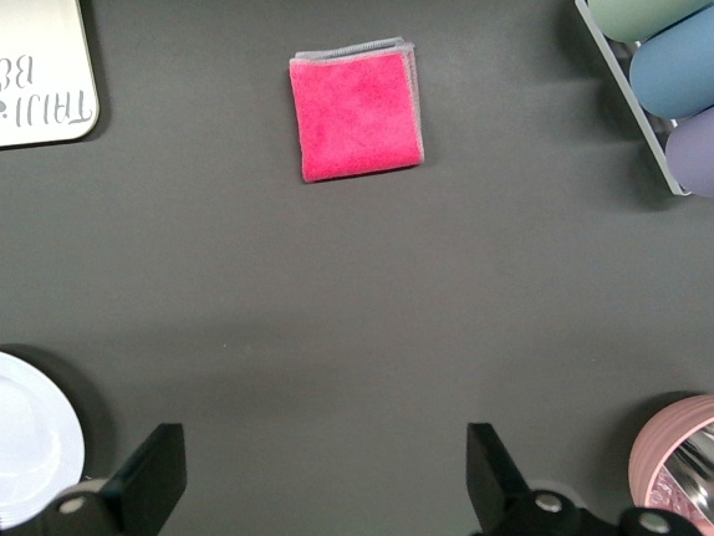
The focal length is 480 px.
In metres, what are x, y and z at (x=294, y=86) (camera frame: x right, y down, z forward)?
(-0.060, -0.174, 0.459)

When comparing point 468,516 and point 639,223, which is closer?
point 639,223

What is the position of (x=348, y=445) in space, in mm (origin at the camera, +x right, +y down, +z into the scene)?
(-9, 205, 552)

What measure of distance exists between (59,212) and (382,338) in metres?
0.372

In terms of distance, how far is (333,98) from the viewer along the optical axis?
46.1 centimetres

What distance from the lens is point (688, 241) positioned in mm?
505

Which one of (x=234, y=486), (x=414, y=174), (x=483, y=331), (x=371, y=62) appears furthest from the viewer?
(x=234, y=486)

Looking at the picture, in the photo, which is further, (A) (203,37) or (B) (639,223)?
(B) (639,223)

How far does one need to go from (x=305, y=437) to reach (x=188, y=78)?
0.406 m

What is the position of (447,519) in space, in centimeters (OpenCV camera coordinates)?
(10.7, 29.8, 56.7)

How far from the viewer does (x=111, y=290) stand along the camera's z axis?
520 mm

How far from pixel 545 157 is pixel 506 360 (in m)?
0.219

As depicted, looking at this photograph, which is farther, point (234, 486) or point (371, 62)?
point (234, 486)

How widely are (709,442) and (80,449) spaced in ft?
2.192

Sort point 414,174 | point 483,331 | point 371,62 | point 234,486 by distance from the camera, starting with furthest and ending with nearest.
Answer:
point 234,486
point 483,331
point 414,174
point 371,62

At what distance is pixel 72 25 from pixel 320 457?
1.718 feet

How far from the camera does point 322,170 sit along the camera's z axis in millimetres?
474

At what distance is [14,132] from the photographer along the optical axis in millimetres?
485

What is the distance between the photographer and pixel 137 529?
0.384 feet

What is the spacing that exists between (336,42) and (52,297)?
0.408m

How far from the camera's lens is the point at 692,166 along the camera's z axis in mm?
412

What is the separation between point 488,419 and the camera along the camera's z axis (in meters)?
0.544

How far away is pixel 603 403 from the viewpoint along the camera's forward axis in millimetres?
539
